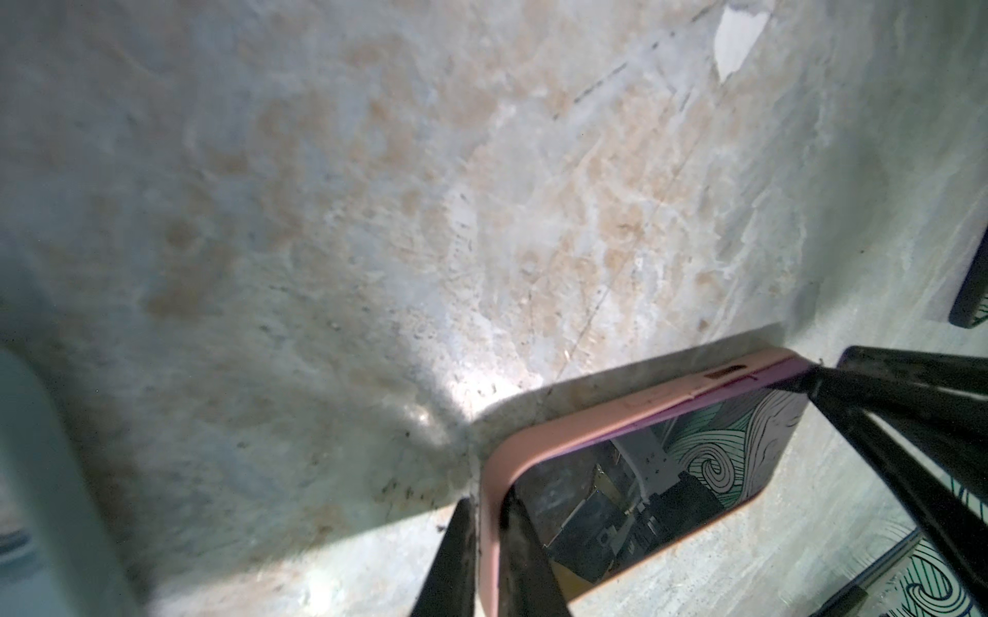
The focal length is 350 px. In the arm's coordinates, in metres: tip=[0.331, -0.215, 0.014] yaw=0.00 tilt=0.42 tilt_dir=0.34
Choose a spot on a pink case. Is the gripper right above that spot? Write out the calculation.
Pink case: at (615, 422)
Where the gripper would land: (483, 517)
Gap right in the picture ≈ 0.042 m
Gap up in the picture ≈ 0.018 m
Picture right, in the arm's axes = (cos(yaw), sin(yaw)) = (cos(0.00), sin(0.00)) = (1.000, 0.000)
Picture up, in the arm's axes = (-sin(yaw), cos(yaw)) = (0.000, 1.000)
Move = gap right · picture right + gap up · picture up = 0.042 · (1.000, 0.000) + 0.018 · (0.000, 1.000) = (0.042, 0.018) m
Target = tip + move = (0.331, -0.215) + (0.042, 0.018) = (0.373, -0.197) m
Length of the move = √(0.042² + 0.018²) = 0.046 m
Lined up (within 0.02 m)? 0.046 ≥ 0.02, so no
